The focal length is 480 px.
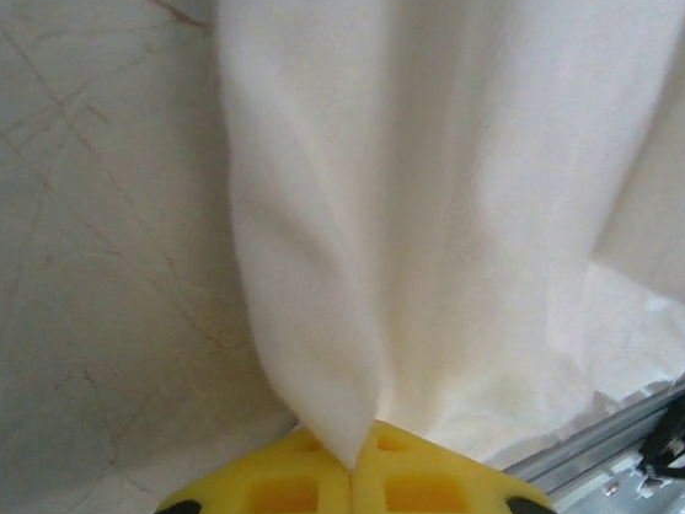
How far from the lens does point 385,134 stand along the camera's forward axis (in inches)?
2.99

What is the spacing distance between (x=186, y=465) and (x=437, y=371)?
2.25 inches

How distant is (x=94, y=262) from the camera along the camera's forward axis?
0.062 meters

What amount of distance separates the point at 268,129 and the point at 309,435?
0.050 m

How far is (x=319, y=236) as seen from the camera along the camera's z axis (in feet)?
0.239

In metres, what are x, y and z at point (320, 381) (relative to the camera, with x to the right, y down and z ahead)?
(-0.004, 0.021, 0.082)

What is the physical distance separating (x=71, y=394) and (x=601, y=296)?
147 millimetres

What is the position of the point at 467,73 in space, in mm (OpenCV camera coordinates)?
(20, -29, 76)

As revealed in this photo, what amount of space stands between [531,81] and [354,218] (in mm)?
39

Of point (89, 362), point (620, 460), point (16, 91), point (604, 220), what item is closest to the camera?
point (16, 91)

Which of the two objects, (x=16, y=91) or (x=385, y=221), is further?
(x=385, y=221)

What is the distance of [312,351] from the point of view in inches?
3.15

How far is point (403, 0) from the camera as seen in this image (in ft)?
0.218

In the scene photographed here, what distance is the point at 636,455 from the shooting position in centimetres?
31.9

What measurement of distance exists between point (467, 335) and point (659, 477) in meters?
0.322

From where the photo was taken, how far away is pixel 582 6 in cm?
8.4

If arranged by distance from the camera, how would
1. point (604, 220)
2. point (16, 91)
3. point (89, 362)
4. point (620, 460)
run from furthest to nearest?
point (620, 460) → point (604, 220) → point (89, 362) → point (16, 91)

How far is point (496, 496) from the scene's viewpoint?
63 millimetres

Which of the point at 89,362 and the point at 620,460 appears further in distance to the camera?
the point at 620,460

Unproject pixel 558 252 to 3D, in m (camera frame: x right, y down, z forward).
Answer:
(0.056, -0.001, 0.124)

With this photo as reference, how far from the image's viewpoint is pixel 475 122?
8.0cm

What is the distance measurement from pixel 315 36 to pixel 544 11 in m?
0.040

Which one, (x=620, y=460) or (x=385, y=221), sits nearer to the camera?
(x=385, y=221)
